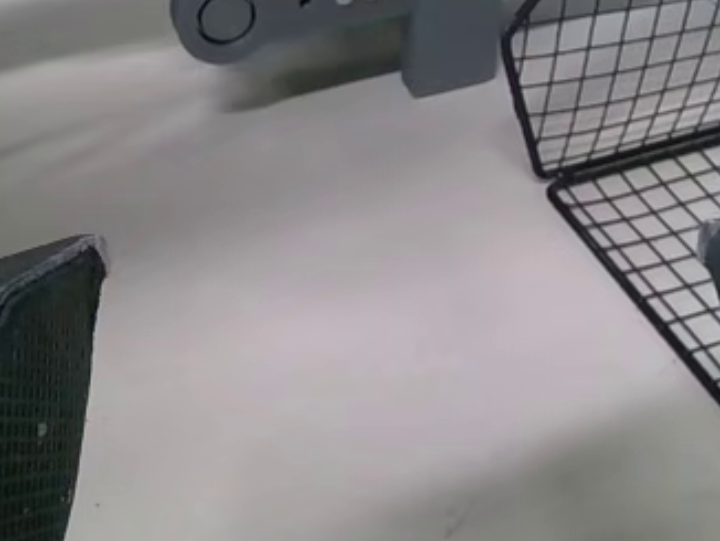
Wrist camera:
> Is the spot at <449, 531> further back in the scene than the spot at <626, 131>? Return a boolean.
False
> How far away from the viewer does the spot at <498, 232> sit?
About 312 mm from the camera.
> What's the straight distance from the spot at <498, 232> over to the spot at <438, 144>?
Estimated: 58 mm.
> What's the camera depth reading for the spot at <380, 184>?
The depth is 333 mm.
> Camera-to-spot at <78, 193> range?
About 336 mm from the camera.
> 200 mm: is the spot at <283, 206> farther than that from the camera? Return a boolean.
True
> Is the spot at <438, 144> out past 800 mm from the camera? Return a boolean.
False
